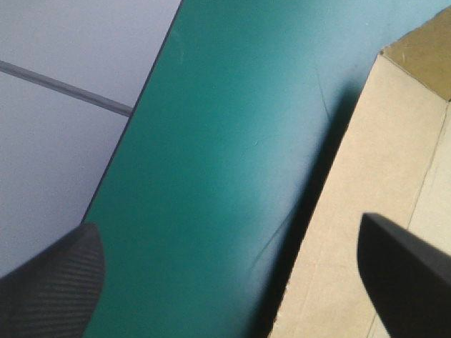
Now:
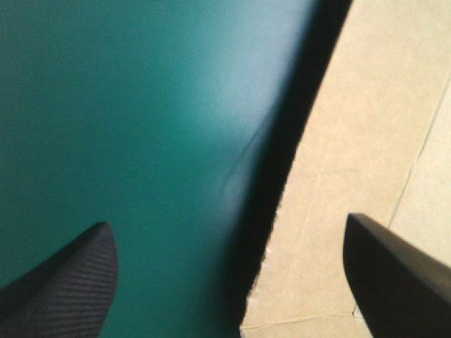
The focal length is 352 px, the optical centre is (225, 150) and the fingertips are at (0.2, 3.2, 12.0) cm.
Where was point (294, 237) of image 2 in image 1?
[298, 309]
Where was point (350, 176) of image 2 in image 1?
[340, 270]
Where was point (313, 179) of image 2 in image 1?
[312, 267]
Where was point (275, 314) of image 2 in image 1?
out of view
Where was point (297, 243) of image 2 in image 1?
[300, 314]
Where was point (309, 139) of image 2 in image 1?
[309, 238]
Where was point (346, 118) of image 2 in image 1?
[335, 227]
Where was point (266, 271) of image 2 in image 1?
[276, 330]
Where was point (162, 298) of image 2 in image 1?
out of view
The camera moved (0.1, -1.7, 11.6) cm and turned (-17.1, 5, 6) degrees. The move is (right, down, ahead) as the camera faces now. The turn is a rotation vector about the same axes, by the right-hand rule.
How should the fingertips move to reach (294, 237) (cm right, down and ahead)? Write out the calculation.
Match in image 1: (298, 309)
Lens distortion: small
With the camera's turn undone = (298, 309) rotated by (17.1, -5, -6) degrees = (271, 187)
Disparity in y = 187 - 237 = -50 px
Pixels from centre = 187 - 150 = 37 px
Depth = (focal length * move down - pixels from centre * move ahead) / disparity = (352 * (-1.7) - 37 * 11.6) / (-50) = (-598.4 - 429.2) / (-50) = -1027.6 / (-50) = 20.6 cm
Right of the camera = (x - centre x) * depth / focal length = (294 - 225) * 20.6 / 352 = 4.0 cm
Down from the camera = (y - centre y) * depth / focal length = (237 - 150) * 20.6 / 352 = 5.1 cm
Offset = (right, down, depth) - fingertips = (4.0, 5.1, 20.6) - (0.2, 3.2, 12.0) = (3.8, 1.9, 8.6) cm
Would the fingertips close on that exact spot? no
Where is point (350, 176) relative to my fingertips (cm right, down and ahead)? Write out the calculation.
Match in image 1: (340, 270)
Lens distortion: small
With the camera's turn undone = (340, 270) rotated by (17.1, -5, -6) degrees = (308, 149)
Disparity in x = 308 - 350 = -42 px
Pixels from centre = 308 - 225 = 83 px
Depth = (focal length * move right - pixels from centre * move ahead) / disparity = (352 * 0.1 - 83 * 11.6) / (-42) = (35.2 - 962.8) / (-42) = -927.6 / (-42) = 22.1 cm
Right of the camera = (x - centre x) * depth / focal length = (350 - 225) * 22.1 / 352 = 7.8 cm
Down from the camera = (y - centre y) * depth / focal length = (176 - 150) * 22.1 / 352 = 1.6 cm
Offset = (right, down, depth) - fingertips = (7.8, 1.6, 22.1) - (0.2, 3.2, 12.0) = (7.6, -1.6, 10.1) cm
Would the fingertips close on that exact spot? no
